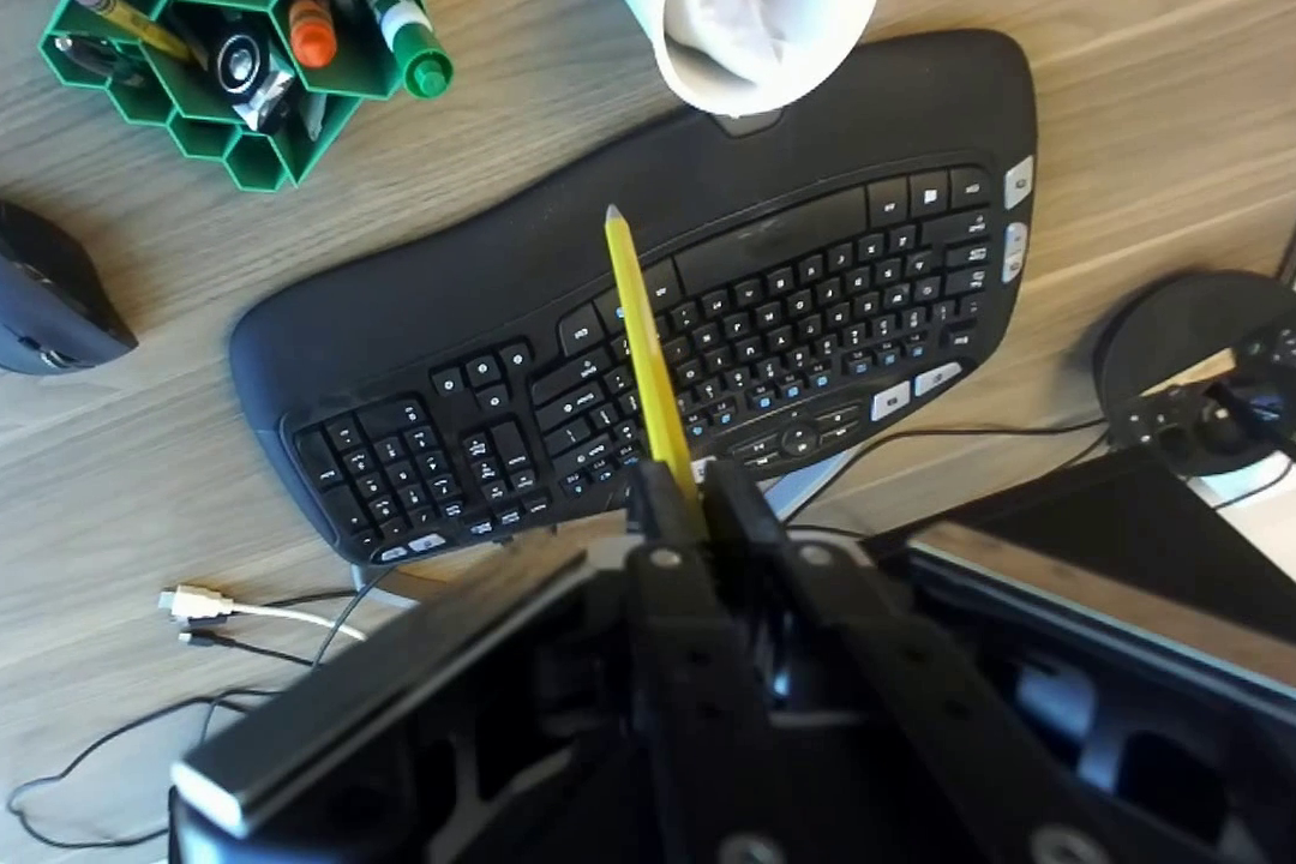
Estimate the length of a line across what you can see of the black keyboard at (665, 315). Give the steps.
Real size ≈ 46.1 cm
Opposite edges: (270, 458), (1031, 185)
Size in the image = √((1031 − 270)² + (458 − 185)²) = 808 px
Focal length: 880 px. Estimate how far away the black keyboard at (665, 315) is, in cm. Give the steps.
Depth = focal length × real size ÷ size in the image = 880 × 46.1 ÷ 808 = 50.2 cm
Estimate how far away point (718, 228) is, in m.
0.469
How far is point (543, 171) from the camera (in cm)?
46.1
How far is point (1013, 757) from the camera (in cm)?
8.1
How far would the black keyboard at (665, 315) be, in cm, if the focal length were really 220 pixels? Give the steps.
Depth = focal length × real size ÷ size in the image = 220 × 46.1 ÷ 808 = 12.6 cm
